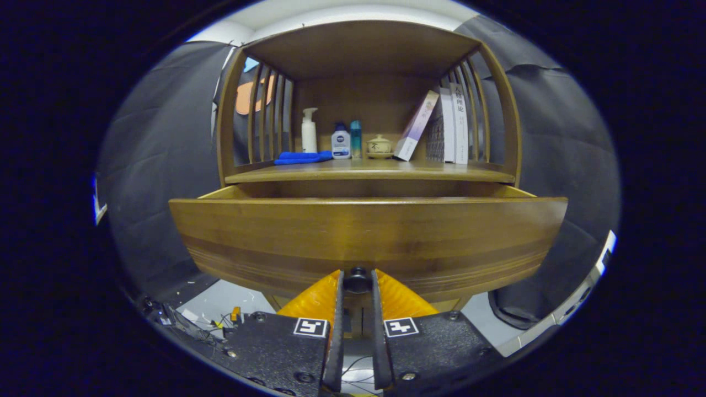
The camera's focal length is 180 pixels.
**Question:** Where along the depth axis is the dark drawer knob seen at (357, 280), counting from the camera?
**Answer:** About 12.6 centimetres.

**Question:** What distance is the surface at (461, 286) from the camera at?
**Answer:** Around 15.3 centimetres.

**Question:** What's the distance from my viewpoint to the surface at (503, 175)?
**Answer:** 22.4 centimetres or so.

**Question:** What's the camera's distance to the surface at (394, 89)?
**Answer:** 47.7 centimetres.

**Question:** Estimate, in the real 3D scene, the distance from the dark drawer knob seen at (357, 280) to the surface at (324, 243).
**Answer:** It comes to 4.5 centimetres.

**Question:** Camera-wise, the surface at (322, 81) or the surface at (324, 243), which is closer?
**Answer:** The nearer one is the surface at (324, 243).

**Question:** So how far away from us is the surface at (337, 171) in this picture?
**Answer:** Maybe 25.4 centimetres.

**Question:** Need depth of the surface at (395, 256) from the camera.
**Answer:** Its depth is about 14.4 centimetres.

